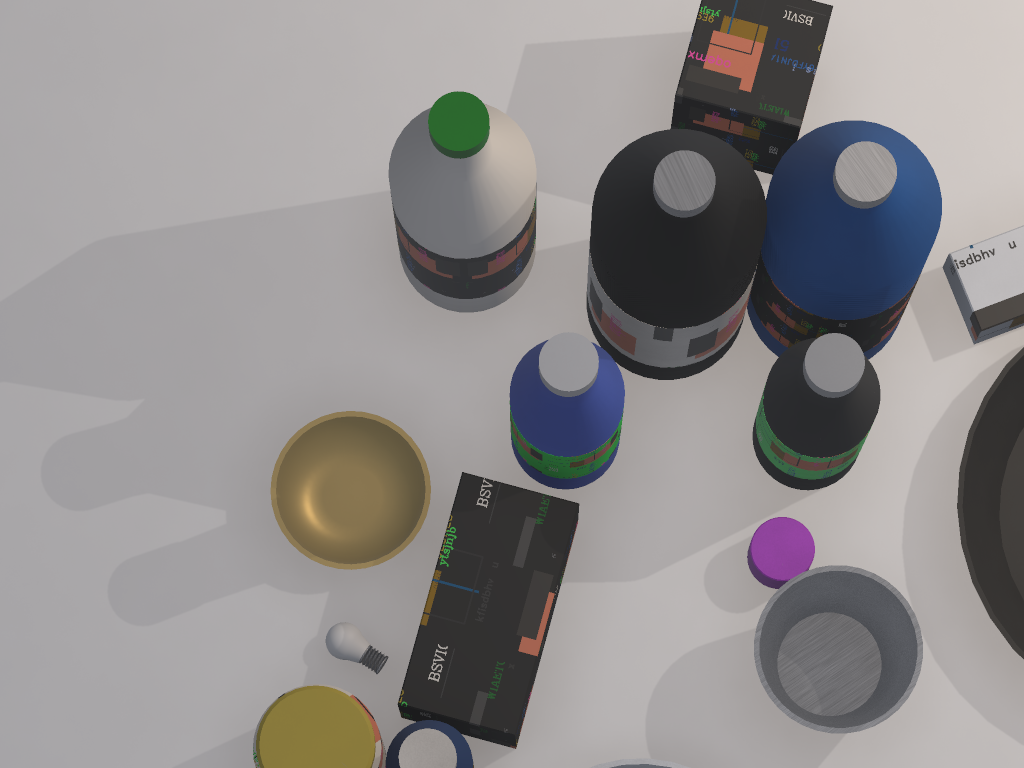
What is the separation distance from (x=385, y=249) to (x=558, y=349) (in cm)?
26.8

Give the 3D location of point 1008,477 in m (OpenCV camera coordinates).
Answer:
(0.272, 0.051, 2.456)

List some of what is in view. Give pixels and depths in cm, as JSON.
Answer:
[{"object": "bottle", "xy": [844, 236], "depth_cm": 220.9}, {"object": "bowl", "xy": [350, 490], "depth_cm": 245.6}]

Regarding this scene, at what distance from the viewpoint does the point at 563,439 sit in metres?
2.31

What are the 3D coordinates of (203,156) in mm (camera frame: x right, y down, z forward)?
(-172, -127, 2493)

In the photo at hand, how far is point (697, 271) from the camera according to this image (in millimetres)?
2224

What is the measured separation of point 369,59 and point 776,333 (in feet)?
0.93

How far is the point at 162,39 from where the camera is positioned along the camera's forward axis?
2.50 m

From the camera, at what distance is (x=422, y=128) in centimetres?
227.6

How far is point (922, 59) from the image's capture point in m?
2.50

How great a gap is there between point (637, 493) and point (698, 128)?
0.20m

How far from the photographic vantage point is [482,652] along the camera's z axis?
236.9 cm

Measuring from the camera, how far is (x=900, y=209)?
2.21 m

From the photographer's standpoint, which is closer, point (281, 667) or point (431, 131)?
point (431, 131)

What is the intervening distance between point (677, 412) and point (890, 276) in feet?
0.85

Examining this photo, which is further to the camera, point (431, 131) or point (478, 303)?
point (478, 303)

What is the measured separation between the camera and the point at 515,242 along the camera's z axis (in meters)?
2.34

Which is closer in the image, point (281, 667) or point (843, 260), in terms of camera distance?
point (843, 260)
